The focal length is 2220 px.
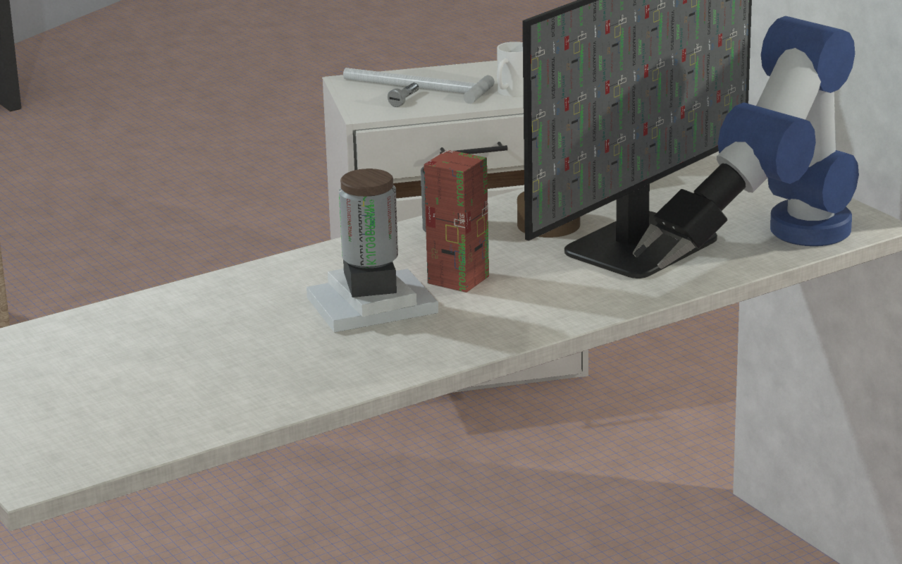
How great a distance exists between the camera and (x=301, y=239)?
18.568ft

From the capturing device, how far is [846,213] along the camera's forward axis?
364.4 centimetres

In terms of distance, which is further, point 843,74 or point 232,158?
point 232,158

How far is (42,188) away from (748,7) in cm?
284.8

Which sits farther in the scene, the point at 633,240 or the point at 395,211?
the point at 633,240

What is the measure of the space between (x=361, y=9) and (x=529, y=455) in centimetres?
309.7

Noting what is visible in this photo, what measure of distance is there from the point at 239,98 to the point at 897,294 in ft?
10.353

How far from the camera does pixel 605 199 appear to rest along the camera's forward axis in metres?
3.514

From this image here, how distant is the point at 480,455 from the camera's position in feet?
15.126

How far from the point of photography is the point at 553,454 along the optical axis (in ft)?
15.119

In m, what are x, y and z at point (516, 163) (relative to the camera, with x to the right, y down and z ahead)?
(0.138, -0.248, 4.669)

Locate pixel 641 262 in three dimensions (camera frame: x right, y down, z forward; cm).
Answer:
(30.4, -3.1, 354.5)

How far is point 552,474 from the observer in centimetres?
453.1

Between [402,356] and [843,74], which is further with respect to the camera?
[843,74]

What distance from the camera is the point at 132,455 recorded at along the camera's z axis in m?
3.030

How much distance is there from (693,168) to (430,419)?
107.6cm

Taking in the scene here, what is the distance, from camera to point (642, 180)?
3573mm
